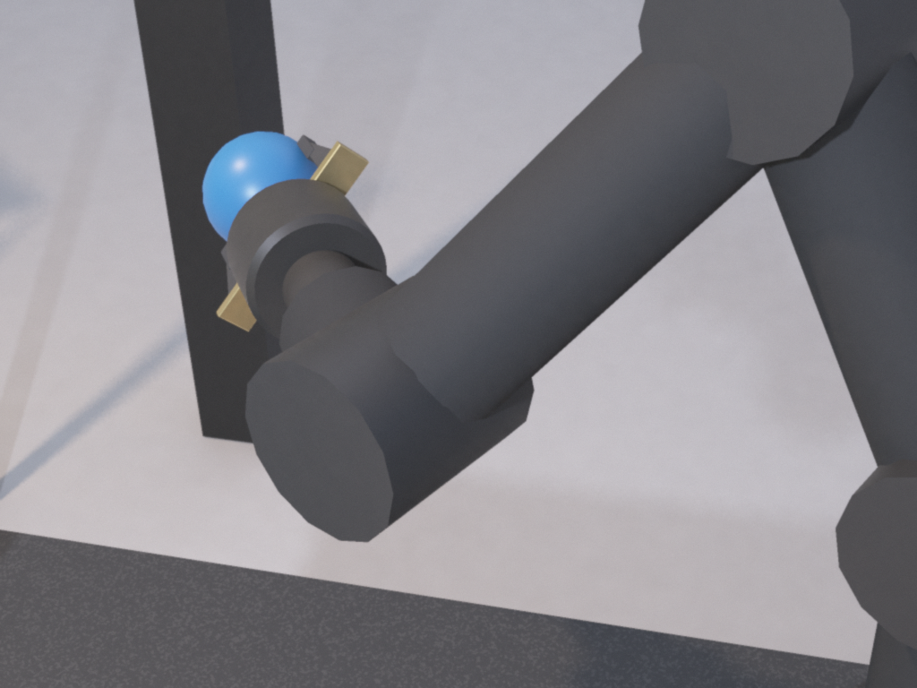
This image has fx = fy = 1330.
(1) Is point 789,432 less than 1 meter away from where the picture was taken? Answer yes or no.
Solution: no
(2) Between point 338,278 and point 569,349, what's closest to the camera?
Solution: point 338,278
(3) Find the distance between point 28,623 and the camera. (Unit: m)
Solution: about 0.782 meters
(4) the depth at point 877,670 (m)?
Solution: about 0.594 meters
